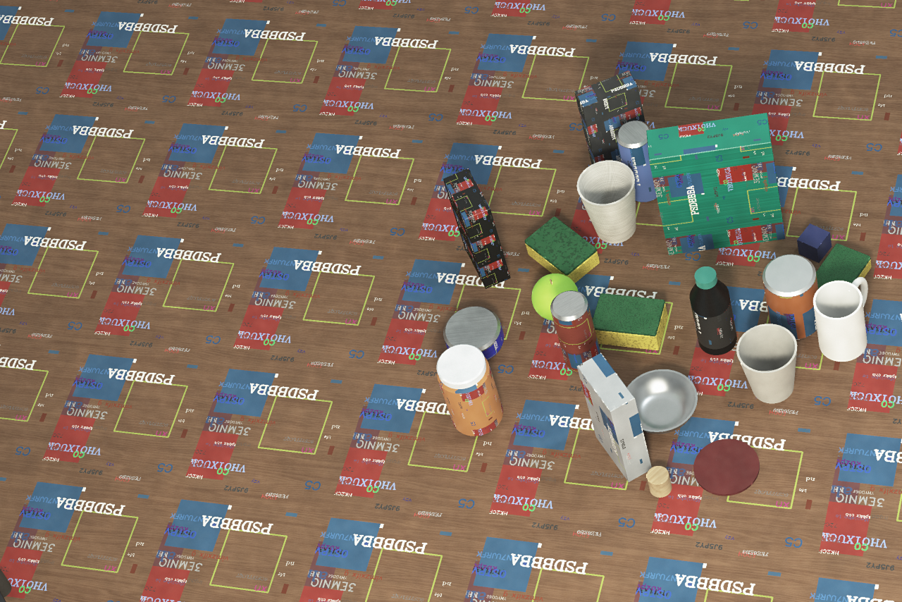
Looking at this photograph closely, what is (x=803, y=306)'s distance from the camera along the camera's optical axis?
3419 mm

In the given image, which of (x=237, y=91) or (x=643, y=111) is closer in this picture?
(x=643, y=111)

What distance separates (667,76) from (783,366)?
66.2 cm

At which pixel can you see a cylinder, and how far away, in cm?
(659,481), 334.4 cm

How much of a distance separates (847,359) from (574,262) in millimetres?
429

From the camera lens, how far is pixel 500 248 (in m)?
3.592

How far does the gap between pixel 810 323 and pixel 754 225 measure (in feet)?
0.622

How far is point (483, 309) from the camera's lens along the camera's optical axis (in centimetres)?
358.0

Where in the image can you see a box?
(477,228)

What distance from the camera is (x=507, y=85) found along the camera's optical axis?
3883 millimetres

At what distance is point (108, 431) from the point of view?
11.901 ft

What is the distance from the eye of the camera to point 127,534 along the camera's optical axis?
350.8 centimetres

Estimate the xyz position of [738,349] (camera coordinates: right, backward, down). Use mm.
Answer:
(394, -3378, 67)

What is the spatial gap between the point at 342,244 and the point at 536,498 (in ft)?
1.882

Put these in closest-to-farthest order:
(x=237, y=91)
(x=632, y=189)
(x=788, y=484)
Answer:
(x=788, y=484)
(x=632, y=189)
(x=237, y=91)

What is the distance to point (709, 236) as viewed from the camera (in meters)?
3.583

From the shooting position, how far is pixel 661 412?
3.448 metres

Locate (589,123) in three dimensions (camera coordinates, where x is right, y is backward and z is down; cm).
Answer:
(20.4, -362.9, -26.2)
